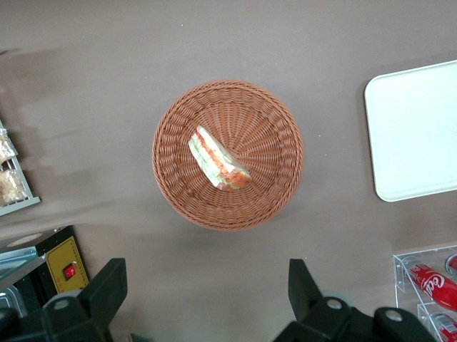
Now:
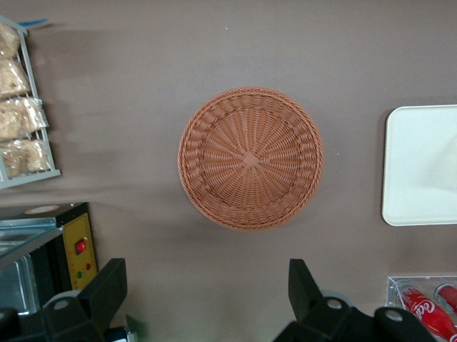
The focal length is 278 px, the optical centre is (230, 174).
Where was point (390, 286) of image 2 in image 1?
[397, 264]
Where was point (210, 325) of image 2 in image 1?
[217, 332]
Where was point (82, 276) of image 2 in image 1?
hidden
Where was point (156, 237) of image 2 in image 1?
[147, 250]
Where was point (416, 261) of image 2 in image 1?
[420, 234]
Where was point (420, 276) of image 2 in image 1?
[428, 250]
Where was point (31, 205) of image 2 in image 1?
[14, 237]
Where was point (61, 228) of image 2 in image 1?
[43, 256]
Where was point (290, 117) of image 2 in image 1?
[261, 105]
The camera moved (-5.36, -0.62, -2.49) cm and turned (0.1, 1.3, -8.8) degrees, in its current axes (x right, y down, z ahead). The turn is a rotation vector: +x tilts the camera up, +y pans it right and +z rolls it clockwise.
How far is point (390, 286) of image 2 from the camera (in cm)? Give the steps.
Same point in image 1: (397, 264)
Lens distortion: small
With the camera's turn undone = (397, 264) rotated by (-0.1, -1.3, 8.8) degrees = (373, 287)
Shift in x = 373 - 390 = -17 px
Pixels from centre = 373 - 230 = 143 px
Depth = (focal length * move right - pixels from centre * move ahead) / shift = (278 * (-5.36) - 143 * (-2.49)) / (-17) = (-1490.08 - (-356.07)) / (-17) = -1134.01 / (-17) = 66.7 cm
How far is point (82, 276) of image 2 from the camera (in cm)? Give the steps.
Same point in image 1: hidden, so can't triangulate
Estimated depth: about 59.1 cm
